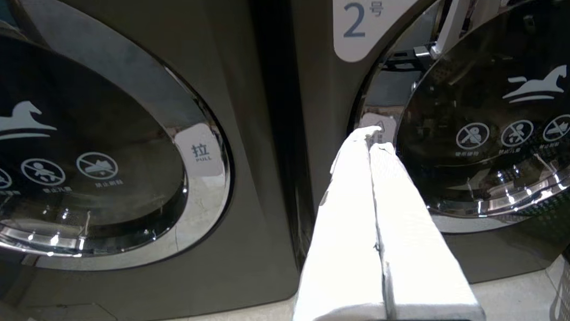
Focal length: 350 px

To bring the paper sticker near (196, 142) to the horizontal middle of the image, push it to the right.
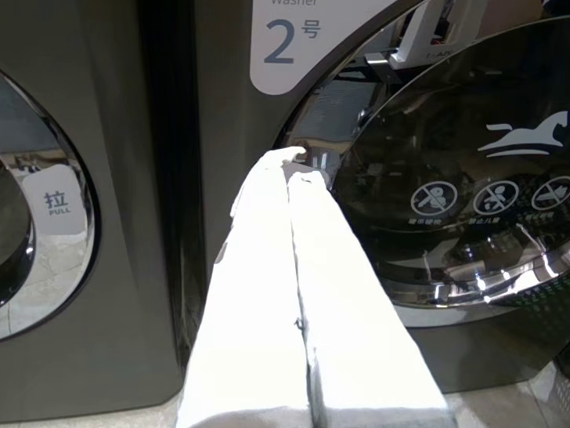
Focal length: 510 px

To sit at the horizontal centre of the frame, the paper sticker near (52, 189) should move right.
